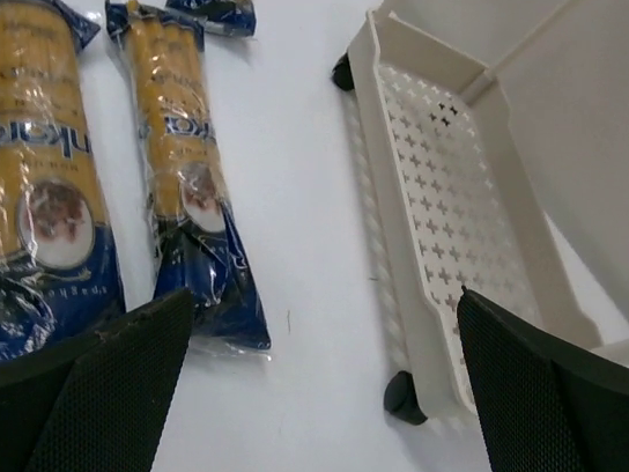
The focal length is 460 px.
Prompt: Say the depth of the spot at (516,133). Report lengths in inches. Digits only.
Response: 20.1

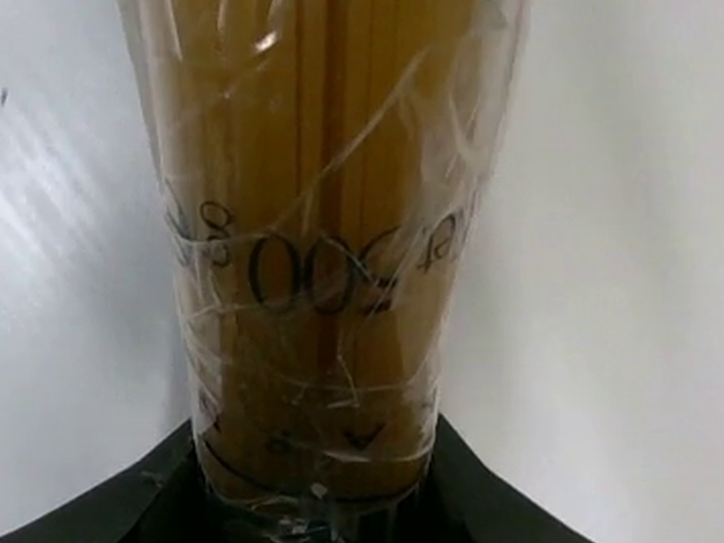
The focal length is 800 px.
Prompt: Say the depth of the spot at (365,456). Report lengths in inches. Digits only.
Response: 3.8

